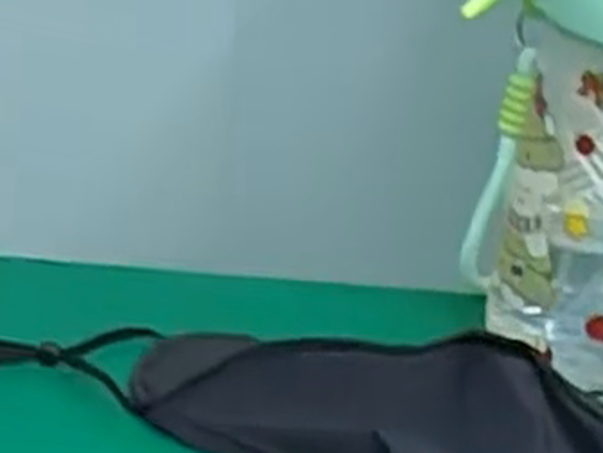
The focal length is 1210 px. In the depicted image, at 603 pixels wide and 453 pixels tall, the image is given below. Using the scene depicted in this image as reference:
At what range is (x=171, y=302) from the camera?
455mm

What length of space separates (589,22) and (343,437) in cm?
15.5

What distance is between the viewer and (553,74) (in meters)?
0.41

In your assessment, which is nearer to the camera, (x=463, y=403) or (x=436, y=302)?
(x=463, y=403)

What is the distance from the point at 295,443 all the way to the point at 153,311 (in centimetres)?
9.9

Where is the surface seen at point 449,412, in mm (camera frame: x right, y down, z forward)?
(47, 60, 387)

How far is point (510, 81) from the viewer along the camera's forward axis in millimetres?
458

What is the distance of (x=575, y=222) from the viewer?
409 millimetres

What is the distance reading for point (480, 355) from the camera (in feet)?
1.29

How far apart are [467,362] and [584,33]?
11.3 cm

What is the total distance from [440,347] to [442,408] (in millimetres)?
21

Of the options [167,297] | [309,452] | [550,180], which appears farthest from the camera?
[167,297]

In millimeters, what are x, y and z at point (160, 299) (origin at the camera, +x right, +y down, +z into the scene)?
(-53, 27, 457)

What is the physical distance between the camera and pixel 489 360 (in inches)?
15.45

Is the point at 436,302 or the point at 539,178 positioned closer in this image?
the point at 539,178

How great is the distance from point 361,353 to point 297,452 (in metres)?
0.04

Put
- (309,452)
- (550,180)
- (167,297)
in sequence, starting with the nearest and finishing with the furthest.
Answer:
(309,452) < (550,180) < (167,297)

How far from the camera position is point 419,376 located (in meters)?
0.39

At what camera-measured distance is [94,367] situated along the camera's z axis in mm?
409

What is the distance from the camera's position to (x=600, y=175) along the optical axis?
432 mm

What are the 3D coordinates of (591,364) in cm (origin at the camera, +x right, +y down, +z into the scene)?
(11.0, 5.2, 45.9)

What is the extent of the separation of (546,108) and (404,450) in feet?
0.41
